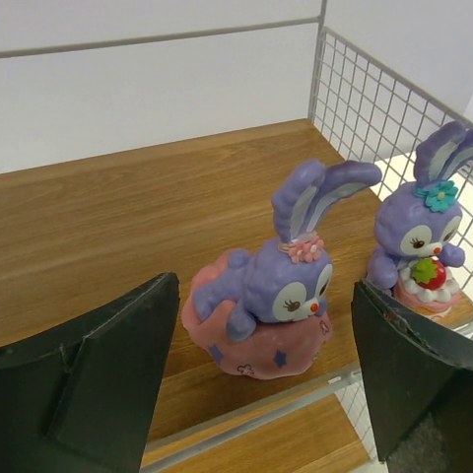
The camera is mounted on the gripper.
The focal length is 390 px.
<question>does the paler purple figurine at (255, 307) fall within 9 mm of gripper tips</question>
<answer>No</answer>
<question>The purple bunny at (277, 285), left or right of the fingertips, and how much in millimeters?</question>
<answer>Right 5 mm</answer>
<question>Looking at this photo, what's the depth of the purple bunny at (277, 285) in millimeters?</question>
<answer>122 mm</answer>
